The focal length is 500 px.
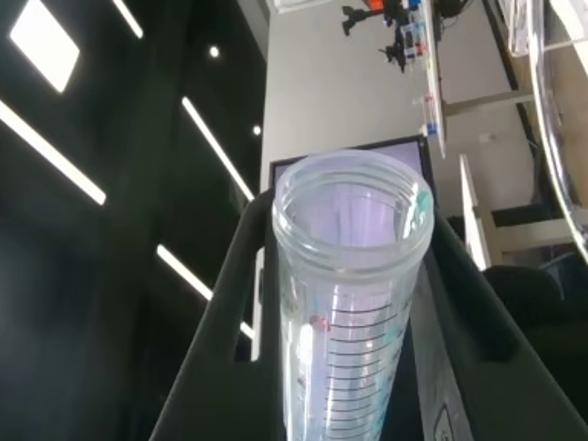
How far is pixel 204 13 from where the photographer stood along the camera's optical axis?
6.116m

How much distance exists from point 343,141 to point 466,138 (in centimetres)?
93.2

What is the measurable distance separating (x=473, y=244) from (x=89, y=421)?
352.5 cm

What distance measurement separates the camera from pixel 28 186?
3735mm

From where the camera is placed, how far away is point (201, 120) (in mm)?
5776

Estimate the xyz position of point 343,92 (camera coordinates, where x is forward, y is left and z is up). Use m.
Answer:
(4.198, -0.423, 1.082)

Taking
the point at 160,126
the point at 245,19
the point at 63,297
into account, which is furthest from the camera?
the point at 245,19

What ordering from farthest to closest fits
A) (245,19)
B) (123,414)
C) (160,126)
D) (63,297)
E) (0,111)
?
(245,19) > (160,126) > (123,414) > (63,297) > (0,111)

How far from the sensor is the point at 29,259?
143.94 inches

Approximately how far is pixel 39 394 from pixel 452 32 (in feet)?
14.536

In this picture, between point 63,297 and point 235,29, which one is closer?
point 63,297

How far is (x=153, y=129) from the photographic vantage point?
198.24 inches

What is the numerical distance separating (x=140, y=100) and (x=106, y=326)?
2198 mm

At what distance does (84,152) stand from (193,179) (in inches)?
56.19

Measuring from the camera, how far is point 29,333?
11.717 feet

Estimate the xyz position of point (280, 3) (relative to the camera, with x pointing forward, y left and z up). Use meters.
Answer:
(5.087, 0.131, 2.221)

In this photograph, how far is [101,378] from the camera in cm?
407.4

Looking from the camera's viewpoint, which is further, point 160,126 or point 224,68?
point 224,68

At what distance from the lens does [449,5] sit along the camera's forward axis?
9.771ft

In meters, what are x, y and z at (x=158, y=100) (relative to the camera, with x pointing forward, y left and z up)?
(5.138, 1.400, 1.243)

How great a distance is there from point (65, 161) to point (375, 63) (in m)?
2.694

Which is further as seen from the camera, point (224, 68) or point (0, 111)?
point (224, 68)

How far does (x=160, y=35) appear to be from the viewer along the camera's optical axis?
529.4cm
